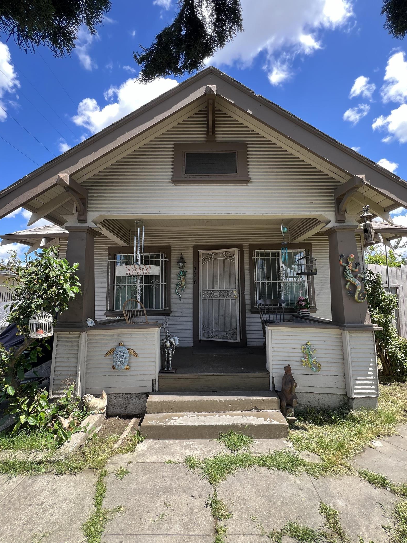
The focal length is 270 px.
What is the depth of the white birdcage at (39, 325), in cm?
316.4
